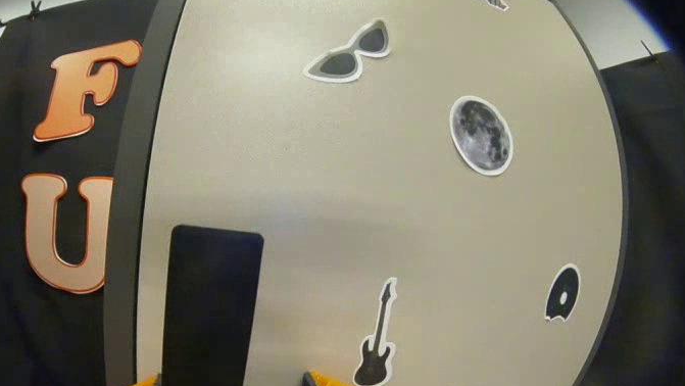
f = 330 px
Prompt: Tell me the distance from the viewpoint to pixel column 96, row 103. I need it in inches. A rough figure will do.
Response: 22

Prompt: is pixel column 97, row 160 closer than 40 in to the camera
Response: yes

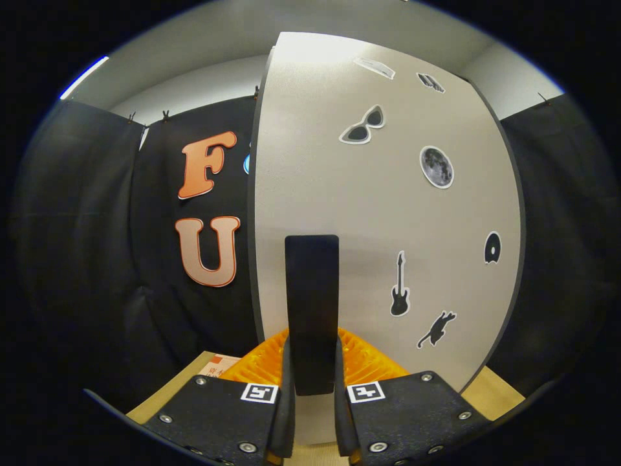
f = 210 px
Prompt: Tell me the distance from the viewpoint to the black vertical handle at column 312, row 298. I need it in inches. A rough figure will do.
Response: 5

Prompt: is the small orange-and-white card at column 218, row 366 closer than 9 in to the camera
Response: no

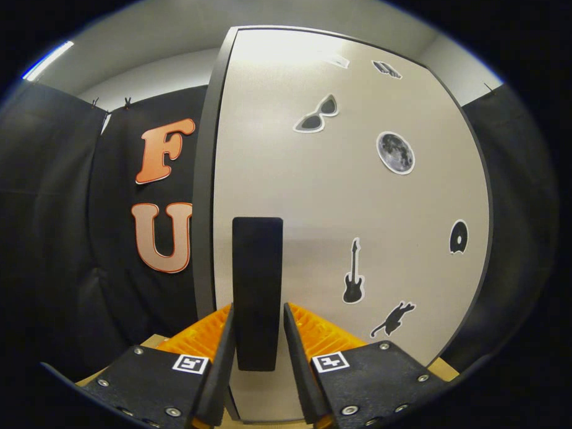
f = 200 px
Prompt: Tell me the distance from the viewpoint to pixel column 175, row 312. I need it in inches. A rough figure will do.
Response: 26

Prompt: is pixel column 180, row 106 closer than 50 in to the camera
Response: yes

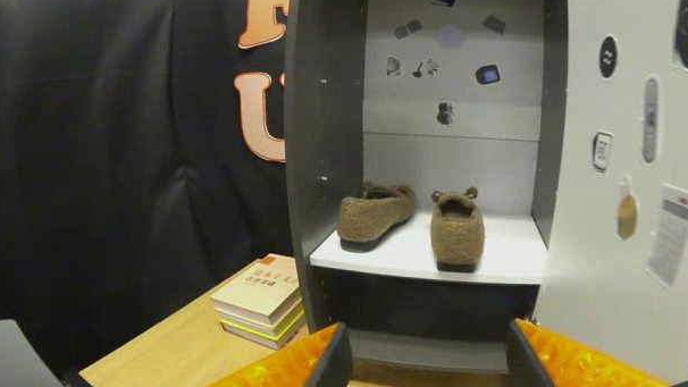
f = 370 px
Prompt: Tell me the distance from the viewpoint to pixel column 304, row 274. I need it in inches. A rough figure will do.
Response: 20

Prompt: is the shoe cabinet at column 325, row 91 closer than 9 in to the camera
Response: no

